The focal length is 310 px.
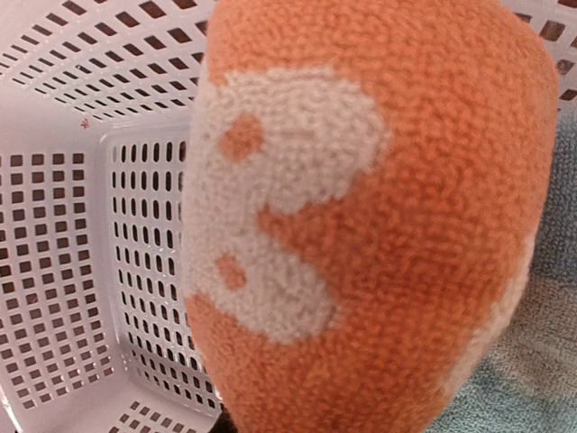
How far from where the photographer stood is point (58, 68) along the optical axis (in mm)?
88

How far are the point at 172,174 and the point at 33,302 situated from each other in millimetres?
122

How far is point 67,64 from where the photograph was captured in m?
0.086

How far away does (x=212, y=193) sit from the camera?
55 millimetres

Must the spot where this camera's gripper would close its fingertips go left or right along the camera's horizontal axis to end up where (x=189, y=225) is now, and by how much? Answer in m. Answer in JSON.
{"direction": "left", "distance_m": 0.023}

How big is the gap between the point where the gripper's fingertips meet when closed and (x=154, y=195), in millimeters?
124

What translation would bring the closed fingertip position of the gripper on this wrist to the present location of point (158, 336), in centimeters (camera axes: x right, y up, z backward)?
(-9.3, -2.7, -9.0)

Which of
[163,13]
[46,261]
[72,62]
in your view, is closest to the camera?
[163,13]

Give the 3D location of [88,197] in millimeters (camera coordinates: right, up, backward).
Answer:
(-130, 11, -165)

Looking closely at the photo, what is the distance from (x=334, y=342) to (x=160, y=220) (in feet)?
0.462

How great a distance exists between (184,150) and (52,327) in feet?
0.477

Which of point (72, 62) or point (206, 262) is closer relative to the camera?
point (206, 262)

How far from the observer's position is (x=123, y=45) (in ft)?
0.262

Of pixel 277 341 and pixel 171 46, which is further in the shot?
pixel 171 46

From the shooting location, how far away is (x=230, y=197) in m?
0.053

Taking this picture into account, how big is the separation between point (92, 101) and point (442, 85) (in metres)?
0.152

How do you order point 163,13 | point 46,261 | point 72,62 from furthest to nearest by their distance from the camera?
point 46,261 > point 72,62 > point 163,13

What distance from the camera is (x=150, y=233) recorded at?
165 mm

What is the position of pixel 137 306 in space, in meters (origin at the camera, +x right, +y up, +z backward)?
(-0.103, -0.061, -0.179)

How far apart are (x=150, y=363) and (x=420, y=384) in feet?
0.674

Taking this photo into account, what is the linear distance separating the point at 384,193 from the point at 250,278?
2.7 centimetres

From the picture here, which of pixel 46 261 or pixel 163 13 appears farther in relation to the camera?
pixel 46 261

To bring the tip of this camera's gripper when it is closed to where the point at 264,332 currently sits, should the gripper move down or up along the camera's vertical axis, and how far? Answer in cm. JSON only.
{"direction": "up", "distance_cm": 3.3}

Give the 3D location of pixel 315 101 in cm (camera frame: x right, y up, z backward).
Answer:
(0.4, 1.8, -4.6)

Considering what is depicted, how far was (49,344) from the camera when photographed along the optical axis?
0.142m

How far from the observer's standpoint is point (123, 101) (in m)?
0.124

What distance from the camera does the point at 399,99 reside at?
0.043m
